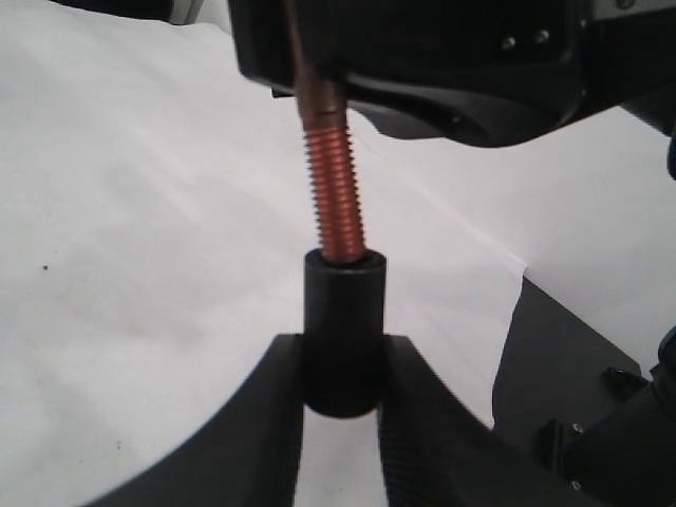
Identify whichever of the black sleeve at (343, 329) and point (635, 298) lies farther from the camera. Point (635, 298)
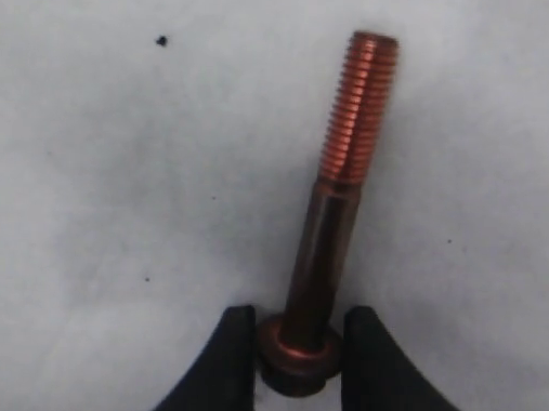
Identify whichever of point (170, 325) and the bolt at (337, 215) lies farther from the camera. Point (170, 325)
